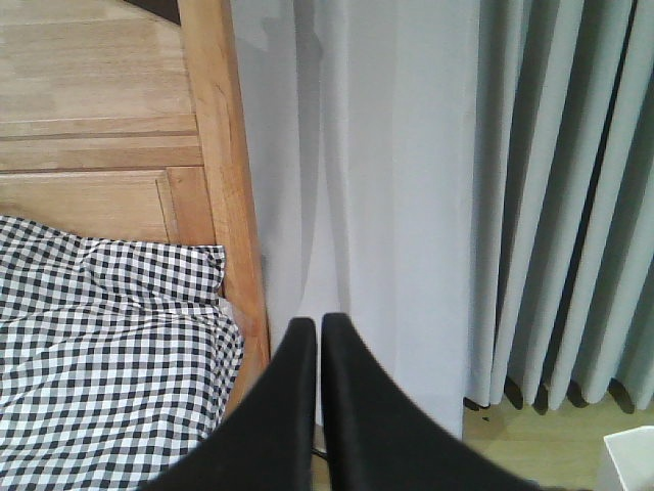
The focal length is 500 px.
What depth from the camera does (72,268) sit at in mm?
835

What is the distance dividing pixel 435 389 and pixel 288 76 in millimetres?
693

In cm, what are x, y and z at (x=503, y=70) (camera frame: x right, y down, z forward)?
(33.2, -27.4, 91.0)

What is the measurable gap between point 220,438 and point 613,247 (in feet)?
4.028

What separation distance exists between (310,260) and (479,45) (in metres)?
0.492

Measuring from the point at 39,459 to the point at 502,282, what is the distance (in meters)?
0.917

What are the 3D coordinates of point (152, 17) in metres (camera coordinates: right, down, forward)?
(-0.239, -0.300, 0.744)

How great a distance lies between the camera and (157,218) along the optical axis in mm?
884

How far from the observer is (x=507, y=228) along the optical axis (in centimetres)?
106.6

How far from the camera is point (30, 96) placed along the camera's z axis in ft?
2.632

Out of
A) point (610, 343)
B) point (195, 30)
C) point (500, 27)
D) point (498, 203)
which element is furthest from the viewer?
point (610, 343)

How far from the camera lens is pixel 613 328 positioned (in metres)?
1.163

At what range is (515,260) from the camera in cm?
107.9

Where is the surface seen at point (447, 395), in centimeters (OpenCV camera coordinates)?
(27.2, 35.7, 106.6)

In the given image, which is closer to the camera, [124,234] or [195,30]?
[195,30]

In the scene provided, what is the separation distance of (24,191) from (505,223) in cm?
91.3

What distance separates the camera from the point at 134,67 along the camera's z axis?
774 millimetres

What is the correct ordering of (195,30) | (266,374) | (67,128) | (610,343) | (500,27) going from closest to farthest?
1. (266,374)
2. (195,30)
3. (67,128)
4. (500,27)
5. (610,343)

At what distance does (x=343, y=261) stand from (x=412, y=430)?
0.874 metres

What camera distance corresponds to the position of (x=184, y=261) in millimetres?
875

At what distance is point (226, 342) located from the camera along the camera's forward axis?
0.837 metres

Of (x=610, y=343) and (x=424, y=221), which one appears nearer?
(x=424, y=221)

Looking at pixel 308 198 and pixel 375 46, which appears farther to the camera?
pixel 308 198
